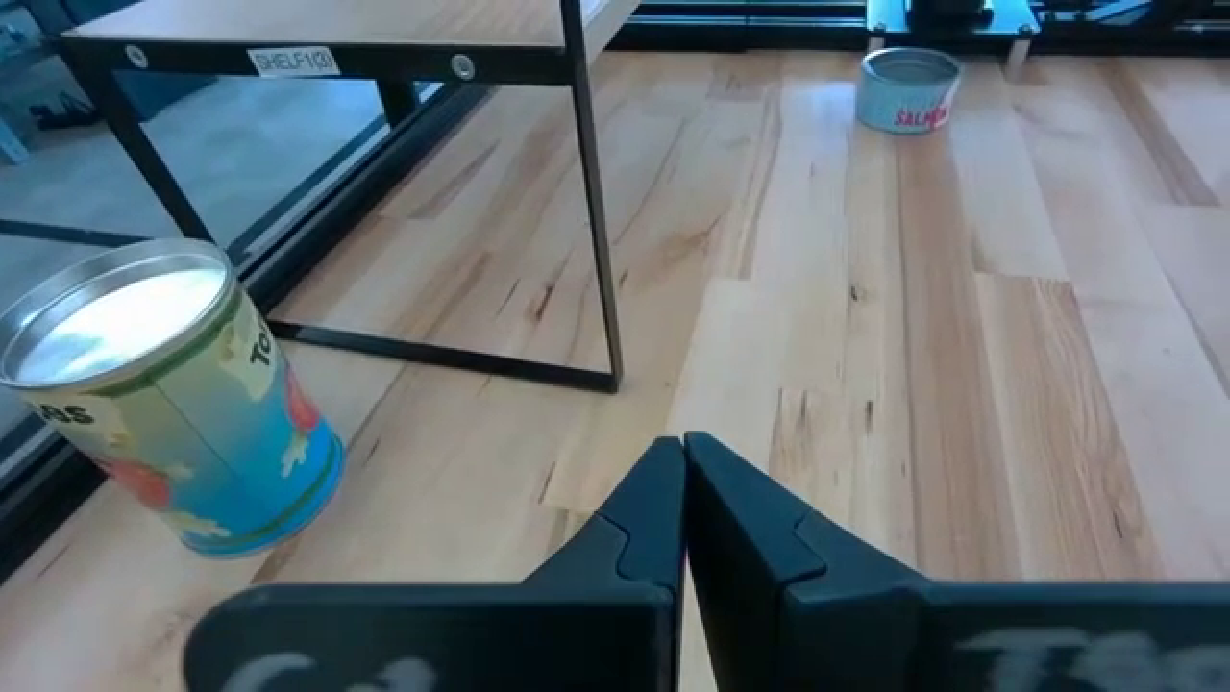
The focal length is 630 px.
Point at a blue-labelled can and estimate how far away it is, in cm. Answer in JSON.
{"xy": [172, 393], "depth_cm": 18.0}
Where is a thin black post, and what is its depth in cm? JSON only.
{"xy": [590, 193], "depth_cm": 20.9}
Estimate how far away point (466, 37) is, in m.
0.185
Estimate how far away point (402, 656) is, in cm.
3.6
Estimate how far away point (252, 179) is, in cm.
221.4
